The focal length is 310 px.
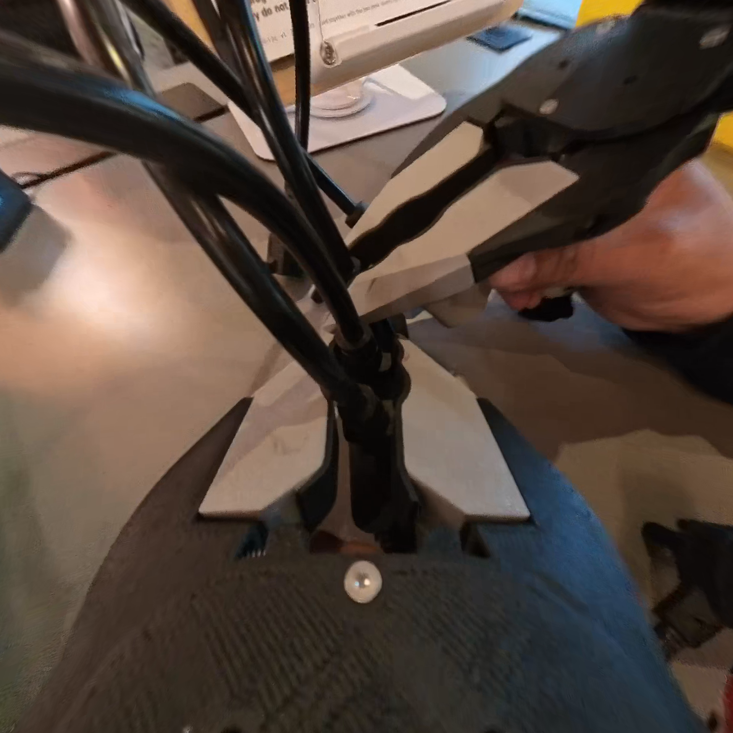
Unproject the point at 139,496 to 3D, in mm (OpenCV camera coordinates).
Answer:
(-122, 70, 165)

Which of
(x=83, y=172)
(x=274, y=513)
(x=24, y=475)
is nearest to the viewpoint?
(x=274, y=513)

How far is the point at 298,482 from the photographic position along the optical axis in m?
0.069

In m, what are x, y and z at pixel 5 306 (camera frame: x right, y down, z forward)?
(-0.273, -0.045, 0.233)

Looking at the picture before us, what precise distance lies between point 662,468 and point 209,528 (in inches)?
8.52

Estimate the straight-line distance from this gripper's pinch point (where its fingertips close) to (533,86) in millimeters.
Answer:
118

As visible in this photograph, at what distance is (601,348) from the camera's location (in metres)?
0.200

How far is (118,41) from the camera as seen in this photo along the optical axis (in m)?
0.053

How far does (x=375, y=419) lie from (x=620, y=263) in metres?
0.114

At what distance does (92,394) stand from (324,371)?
0.656 feet

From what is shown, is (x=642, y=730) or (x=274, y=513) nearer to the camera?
(x=642, y=730)

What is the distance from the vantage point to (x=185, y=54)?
0.101 meters

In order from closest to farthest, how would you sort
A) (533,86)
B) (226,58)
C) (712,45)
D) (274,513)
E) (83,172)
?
(274,513), (712,45), (533,86), (226,58), (83,172)

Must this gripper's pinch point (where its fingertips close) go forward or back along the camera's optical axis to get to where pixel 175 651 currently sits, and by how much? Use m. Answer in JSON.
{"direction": "back", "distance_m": 0.110}

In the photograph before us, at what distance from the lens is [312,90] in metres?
0.228

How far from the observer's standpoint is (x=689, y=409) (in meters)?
0.178

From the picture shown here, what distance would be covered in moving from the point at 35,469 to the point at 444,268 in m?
0.242

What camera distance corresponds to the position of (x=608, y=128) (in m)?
0.095

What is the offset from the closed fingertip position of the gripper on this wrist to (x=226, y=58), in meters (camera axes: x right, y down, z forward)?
(-0.088, -0.180, 0.042)

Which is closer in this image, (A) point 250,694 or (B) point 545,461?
(A) point 250,694

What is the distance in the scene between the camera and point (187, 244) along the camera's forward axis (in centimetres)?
26.0

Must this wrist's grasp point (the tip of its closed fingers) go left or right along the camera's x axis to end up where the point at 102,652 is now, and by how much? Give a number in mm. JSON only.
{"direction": "left", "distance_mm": 39}

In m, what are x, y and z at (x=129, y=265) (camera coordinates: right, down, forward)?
(-0.193, -0.083, 0.250)

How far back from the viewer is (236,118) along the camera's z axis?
35.3cm

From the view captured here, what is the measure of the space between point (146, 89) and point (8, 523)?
22.4cm

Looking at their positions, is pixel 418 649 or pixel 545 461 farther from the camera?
pixel 545 461

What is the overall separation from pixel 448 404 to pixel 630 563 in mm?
139
